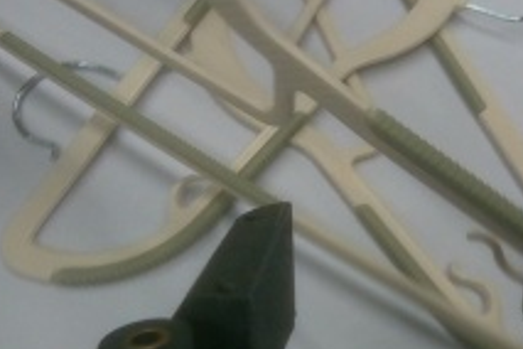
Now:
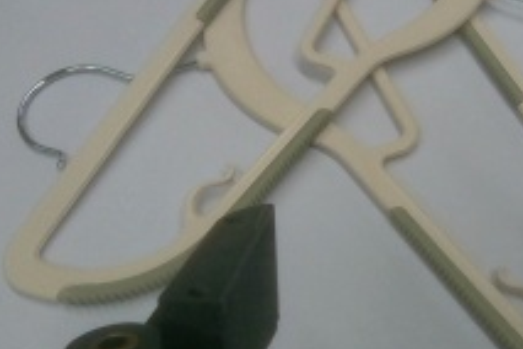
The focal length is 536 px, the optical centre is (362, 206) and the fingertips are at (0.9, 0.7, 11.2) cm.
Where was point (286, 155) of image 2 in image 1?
[264, 154]
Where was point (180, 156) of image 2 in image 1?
[166, 151]
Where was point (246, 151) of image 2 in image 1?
[227, 148]
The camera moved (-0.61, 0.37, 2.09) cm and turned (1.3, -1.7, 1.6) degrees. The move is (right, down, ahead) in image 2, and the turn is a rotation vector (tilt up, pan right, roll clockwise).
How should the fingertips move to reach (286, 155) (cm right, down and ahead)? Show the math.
In image 1: (264, 154)
Lens distortion: small, but there's too little parallax to triangulate reliably
Depth by eye ≈ 21.6 cm
Right of the camera = (x − centre x) × depth ÷ focal length = (286 − 362) × 21.6 ÷ 536 = -3.1 cm
Down from the camera = (y − centre y) × depth ÷ focal length = (155 − 206) × 21.6 ÷ 536 = -2.1 cm
Offset = (right, down, depth) − fingertips = (-3.1, -2.1, 21.6) − (0.9, 0.7, 11.2) = (-4.0, -2.8, 10.4) cm
Between the fingers? no
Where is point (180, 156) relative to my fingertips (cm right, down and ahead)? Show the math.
In image 1: (166, 151)
Lens distortion: small
Without the rotation = (166, 151) rotated by (-1.3, 1.7, -1.6) degrees = (183, 169)
Shift in y = 169 − 156 = 13 px
Pixels from centre = 169 − 206 = -37 px
Depth = (focal length × move down − pixels from centre × move ahead) ÷ shift = (536 × 0.37 − (-37) × 2.09) ÷ 13 = (198.32 − (-77.33)) ÷ 13 = 275.65 ÷ 13 = 21.2 cm
Right of the camera = (x − centre x) × depth ÷ focal length = (180 − 362) × 21.2 ÷ 536 = -7.2 cm
Down from the camera = (y − centre y) × depth ÷ focal length = (156 − 206) × 21.2 ÷ 536 = -2.0 cm
Offset = (right, down, depth) − fingertips = (-7.2, -2.0, 21.2) − (0.9, 0.7, 11.2) = (-8.1, -2.7, 10.0) cm
Between the fingers? no
